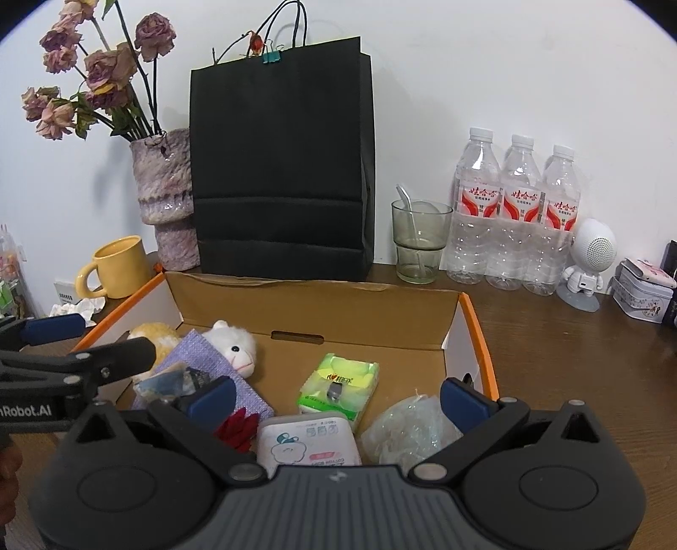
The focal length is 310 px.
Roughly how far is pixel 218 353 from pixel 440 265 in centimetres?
33.3

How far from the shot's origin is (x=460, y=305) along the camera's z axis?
0.883 feet

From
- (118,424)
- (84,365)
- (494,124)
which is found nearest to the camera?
(118,424)

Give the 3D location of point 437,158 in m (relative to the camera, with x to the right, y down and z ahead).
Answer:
(0.144, -0.214, 0.411)

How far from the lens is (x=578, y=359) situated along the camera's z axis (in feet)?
0.945

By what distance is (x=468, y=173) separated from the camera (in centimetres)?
36.4

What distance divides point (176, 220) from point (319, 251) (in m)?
0.249

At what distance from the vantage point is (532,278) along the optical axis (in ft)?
1.362

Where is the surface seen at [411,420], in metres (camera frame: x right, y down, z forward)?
(0.041, 0.066, 0.169)

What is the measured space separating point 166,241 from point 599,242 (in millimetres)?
678

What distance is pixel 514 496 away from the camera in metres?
0.043

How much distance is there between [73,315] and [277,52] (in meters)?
0.365

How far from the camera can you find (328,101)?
1.000 feet

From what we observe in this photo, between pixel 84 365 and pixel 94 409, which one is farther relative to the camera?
pixel 84 365

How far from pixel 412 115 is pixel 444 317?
0.299 meters

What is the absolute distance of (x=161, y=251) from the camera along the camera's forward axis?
485mm

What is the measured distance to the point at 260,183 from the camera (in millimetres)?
380

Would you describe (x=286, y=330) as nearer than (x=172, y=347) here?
No

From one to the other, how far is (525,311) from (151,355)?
0.425m

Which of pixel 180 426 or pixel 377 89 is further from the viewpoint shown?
pixel 377 89

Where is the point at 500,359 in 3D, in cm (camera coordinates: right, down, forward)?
(17.1, 5.8, 30.0)

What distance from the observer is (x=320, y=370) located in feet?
0.864

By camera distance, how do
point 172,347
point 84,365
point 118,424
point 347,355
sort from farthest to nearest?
point 347,355 → point 172,347 → point 84,365 → point 118,424
